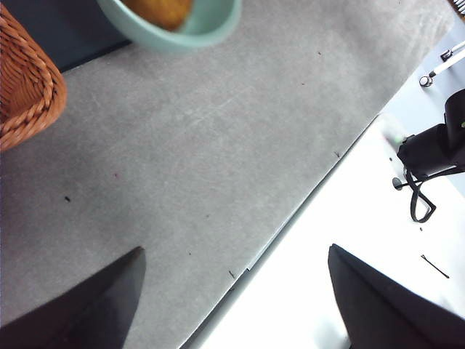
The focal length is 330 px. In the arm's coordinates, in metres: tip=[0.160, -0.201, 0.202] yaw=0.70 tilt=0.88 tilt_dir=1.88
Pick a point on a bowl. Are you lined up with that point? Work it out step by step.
Bowl: pixel (212, 19)
Going straight down, the gripper lands at: (148, 297)
Offset right in the picture: about 0.031 m
Offset up in the picture: about 0.289 m
Picture right, in the arm's axes = (cos(yaw), sin(yaw)) = (cos(0.70), sin(0.70)) = (0.765, 0.644)
Picture up, in the arm's axes = (-sin(yaw), cos(yaw)) = (-0.644, 0.765)
Move = offset right * picture right + offset up * picture up = 0.031 * (0.765, 0.644) + 0.289 * (-0.644, 0.765) = (-0.162, 0.241) m
Goal = tip + move = (0.160, -0.201) + (-0.162, 0.241) = (-0.002, 0.040) m
Distance to move = sqrt((-0.162)^2 + 0.241^2) = 0.290 m
Lined up (within 0.02 m)? 0.290 >= 0.02, so no
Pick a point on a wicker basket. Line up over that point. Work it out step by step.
Wicker basket: pixel (33, 87)
Going straight down, the gripper lands at: (148, 297)
Offset right in the picture: about -0.107 m
Offset up in the picture: about 0.132 m
Picture right, in the arm's axes = (cos(yaw), sin(yaw)) = (cos(0.70), sin(0.70)) = (0.765, 0.644)
Picture up, in the arm's axes = (-sin(yaw), cos(yaw)) = (-0.644, 0.765)
Move = offset right * picture right + offset up * picture up = -0.107 * (0.765, 0.644) + 0.132 * (-0.644, 0.765) = (-0.167, 0.032) m
Goal = tip + move = (0.160, -0.201) + (-0.167, 0.032) = (-0.007, -0.169) m
Distance to move = sqrt((-0.167)^2 + 0.032^2) = 0.170 m
Lined up before the move (within 0.02 m)? 0.170 >= 0.02, so no
